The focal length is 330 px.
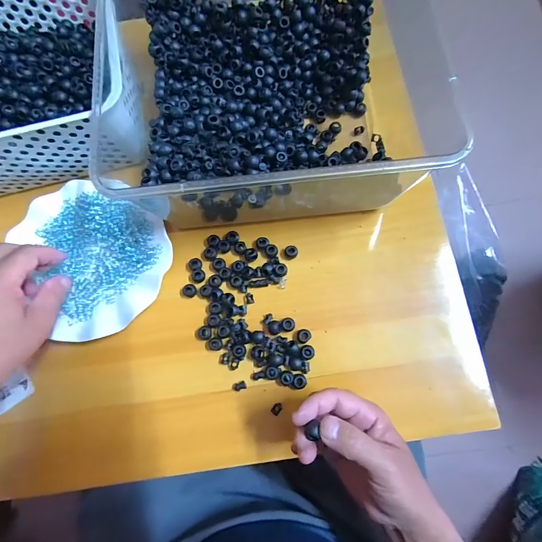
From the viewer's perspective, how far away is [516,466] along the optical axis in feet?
2.630

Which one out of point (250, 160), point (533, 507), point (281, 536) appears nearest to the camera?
point (250, 160)

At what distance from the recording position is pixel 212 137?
1.171ft

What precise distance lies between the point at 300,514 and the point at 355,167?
383 mm

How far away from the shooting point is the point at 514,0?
1184 millimetres

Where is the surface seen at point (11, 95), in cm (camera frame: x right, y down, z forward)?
(-29.8, -20.1, 38.2)

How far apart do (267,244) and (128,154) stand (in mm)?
203

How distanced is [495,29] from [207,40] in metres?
1.433

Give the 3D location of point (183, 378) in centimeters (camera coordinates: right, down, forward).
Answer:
(-9.6, 11.8, 36.6)

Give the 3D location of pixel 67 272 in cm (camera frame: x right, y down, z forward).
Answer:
(-23.5, 0.2, 38.5)

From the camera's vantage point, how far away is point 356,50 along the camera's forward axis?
0.412 meters

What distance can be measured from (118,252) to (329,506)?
38.2cm

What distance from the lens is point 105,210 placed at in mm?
391

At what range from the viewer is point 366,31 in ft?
1.315

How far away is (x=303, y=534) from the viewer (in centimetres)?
37.4

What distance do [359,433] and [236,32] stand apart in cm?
45.3

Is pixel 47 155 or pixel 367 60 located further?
pixel 367 60

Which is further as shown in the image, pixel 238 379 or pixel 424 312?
pixel 424 312

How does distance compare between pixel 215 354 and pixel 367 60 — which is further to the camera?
pixel 367 60

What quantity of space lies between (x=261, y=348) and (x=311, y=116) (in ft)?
0.961

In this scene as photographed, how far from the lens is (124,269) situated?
15.05 inches

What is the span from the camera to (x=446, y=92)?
1.586 metres

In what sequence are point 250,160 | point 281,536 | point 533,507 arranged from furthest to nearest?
point 533,507
point 281,536
point 250,160
